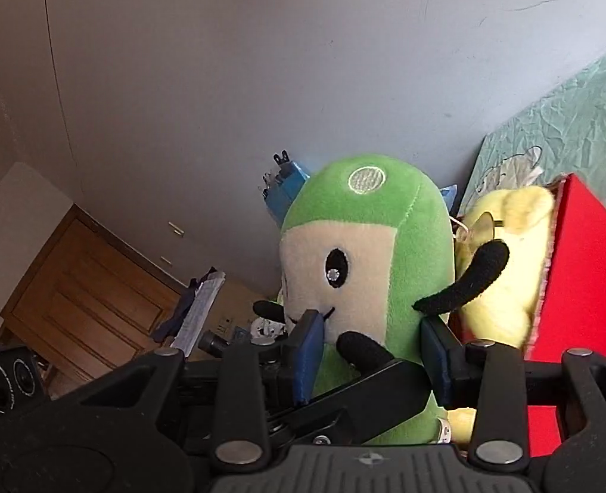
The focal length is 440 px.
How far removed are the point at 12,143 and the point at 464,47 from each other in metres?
2.778

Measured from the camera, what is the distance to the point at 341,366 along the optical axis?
145 millimetres

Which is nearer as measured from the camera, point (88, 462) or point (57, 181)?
point (88, 462)

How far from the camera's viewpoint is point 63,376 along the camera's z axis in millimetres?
2450

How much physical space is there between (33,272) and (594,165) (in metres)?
2.951

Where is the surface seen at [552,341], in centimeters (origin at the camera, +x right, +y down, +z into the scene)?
(12.9, 5.3, 20.3)

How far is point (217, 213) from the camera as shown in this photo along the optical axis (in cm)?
158.4

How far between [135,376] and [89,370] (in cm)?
283.1

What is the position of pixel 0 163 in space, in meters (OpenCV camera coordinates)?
(-2.034, -0.490, 2.403)

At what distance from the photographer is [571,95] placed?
53.2 centimetres

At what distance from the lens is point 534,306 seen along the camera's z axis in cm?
21.2

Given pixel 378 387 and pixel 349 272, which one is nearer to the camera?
pixel 378 387

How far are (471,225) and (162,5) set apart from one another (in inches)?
35.55

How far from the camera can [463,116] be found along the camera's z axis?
29.22 inches

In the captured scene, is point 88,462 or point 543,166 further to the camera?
point 543,166

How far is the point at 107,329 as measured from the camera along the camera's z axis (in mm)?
2597

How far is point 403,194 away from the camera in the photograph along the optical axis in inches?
5.86

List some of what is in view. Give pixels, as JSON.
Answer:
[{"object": "yellow plush toy", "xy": [508, 269]}]
